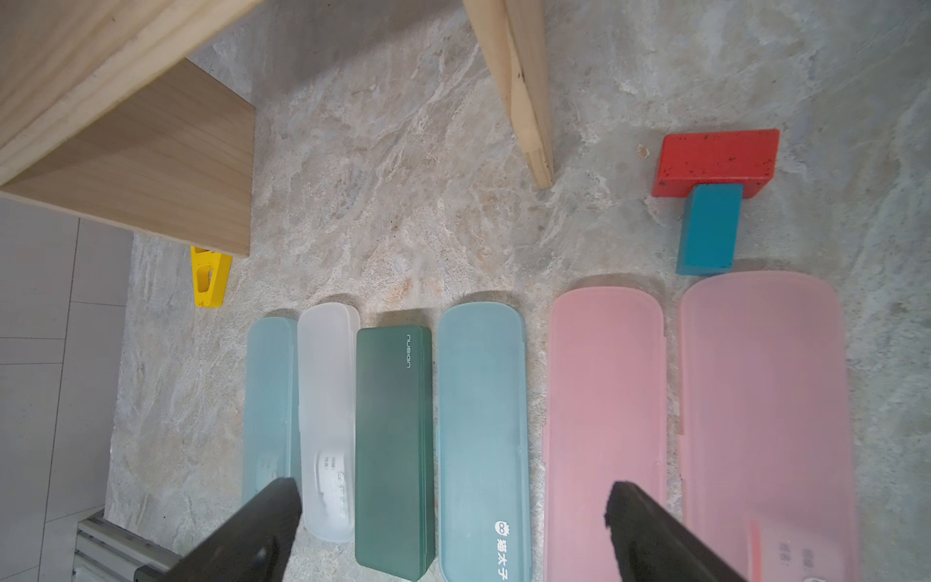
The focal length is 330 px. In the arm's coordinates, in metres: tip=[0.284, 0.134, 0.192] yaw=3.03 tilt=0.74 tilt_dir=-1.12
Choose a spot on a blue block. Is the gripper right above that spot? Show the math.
Blue block: at (713, 202)
Going straight down, the gripper lands at: (553, 407)
Gap right in the picture ≈ 0.104 m
Gap up in the picture ≈ 0.127 m
Picture right, in the arm's axes = (cos(yaw), sin(yaw)) = (cos(3.03), sin(3.03)) = (-0.994, 0.111)
Picture up, in the arm's axes = (-sin(yaw), cos(yaw)) = (-0.111, -0.994)
Move = gap right × picture right + gap up × picture up = 0.104 × (-0.994, 0.111) + 0.127 × (-0.111, -0.994) = (-0.117, -0.115) m
Target = tip + move = (0.284, 0.134) + (-0.117, -0.115) = (0.167, 0.019) m
Length of the move = √((-0.117)² + (-0.115)²) = 0.164 m
Lined up (within 0.02 m)? 0.164 ≥ 0.02, so no
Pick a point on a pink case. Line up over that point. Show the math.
Pink case: at (606, 411)
Going straight down, the gripper lands at: (553, 407)
Gap right in the picture ≈ 0.038 m
Gap up in the picture ≈ 0.001 m
Picture right, in the arm's axes = (cos(yaw), sin(yaw)) = (cos(3.03), sin(3.03)) = (-0.994, 0.111)
Picture up, in the arm's axes = (-sin(yaw), cos(yaw)) = (-0.111, -0.994)
Move = gap right × picture right + gap up × picture up = 0.038 × (-0.994, 0.111) + 0.001 × (-0.111, -0.994) = (-0.038, 0.003) m
Target = tip + move = (0.284, 0.134) + (-0.038, 0.003) = (0.246, 0.137) m
Length of the move = √((-0.038)² + 0.003²) = 0.038 m
Lined up already (within 0.02 m)? 0.038 ≥ 0.02, so no
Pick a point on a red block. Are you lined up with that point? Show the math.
Red block: at (725, 156)
Going straight down, the gripper lands at: (553, 407)
Gap right in the picture ≈ 0.112 m
Gap up in the picture ≈ 0.152 m
Picture right, in the arm's axes = (cos(yaw), sin(yaw)) = (cos(3.03), sin(3.03)) = (-0.994, 0.111)
Picture up, in the arm's axes = (-sin(yaw), cos(yaw)) = (-0.111, -0.994)
Move = gap right × picture right + gap up × picture up = 0.112 × (-0.994, 0.111) + 0.152 × (-0.111, -0.994) = (-0.128, -0.139) m
Target = tip + move = (0.284, 0.134) + (-0.128, -0.139) = (0.156, -0.005) m
Length of the move = √((-0.128)² + (-0.139)²) = 0.189 m
Lined up (within 0.02 m)? 0.189 ≥ 0.02, so no
